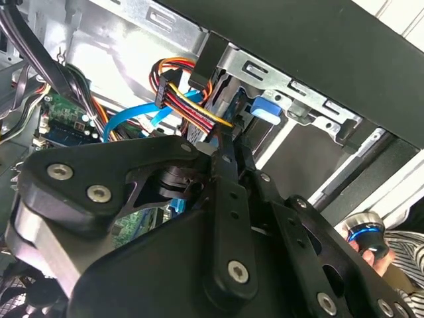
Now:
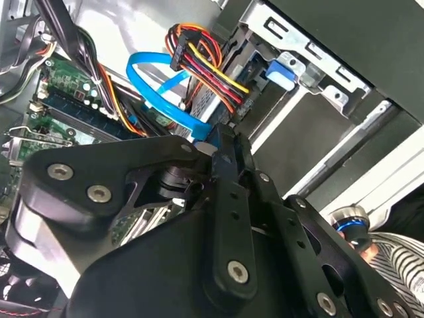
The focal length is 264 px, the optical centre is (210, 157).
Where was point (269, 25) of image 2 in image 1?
[248, 68]
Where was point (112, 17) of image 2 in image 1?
[104, 48]
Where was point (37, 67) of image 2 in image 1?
[37, 103]
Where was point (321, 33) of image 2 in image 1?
[301, 73]
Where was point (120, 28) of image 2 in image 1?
[114, 58]
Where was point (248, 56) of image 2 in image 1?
[234, 91]
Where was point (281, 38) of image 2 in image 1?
[262, 79]
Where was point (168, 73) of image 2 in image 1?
hidden
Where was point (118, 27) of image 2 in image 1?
[112, 57]
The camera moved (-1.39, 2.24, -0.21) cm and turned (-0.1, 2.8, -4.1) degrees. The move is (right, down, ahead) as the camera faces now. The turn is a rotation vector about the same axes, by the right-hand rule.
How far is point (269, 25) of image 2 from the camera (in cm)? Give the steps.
In image 1: (248, 68)
Lens distortion: small
With the camera's turn undone = (248, 68) rotated by (0.1, -2.8, 4.1) degrees = (241, 71)
Shift in y = 71 − 25 = 46 px
Pixels from centre = 71 − 157 = -86 px
Depth = (focal length × move down − pixels from centre × move ahead) / shift = (264 × 2.24 − (-86) × (-0.21)) / 46 = (591.36 − 18.06) / 46 = 573.3 / 46 = 12.5 cm
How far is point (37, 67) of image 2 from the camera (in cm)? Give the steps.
In image 1: (37, 103)
Lens distortion: small
With the camera's turn undone = (37, 103) rotated by (0.1, -2.8, 4.1) degrees = (22, 88)
Shift in y = 88 − 67 = 21 px
Pixels from centre = 88 − 157 = -69 px
Depth = (focal length × move down − pixels from centre × move ahead) / shift = (264 × 2.24 − (-69) × (-0.21)) / 21 = (591.36 − 14.49) / 21 = 576.87 / 21 = 27.5 cm
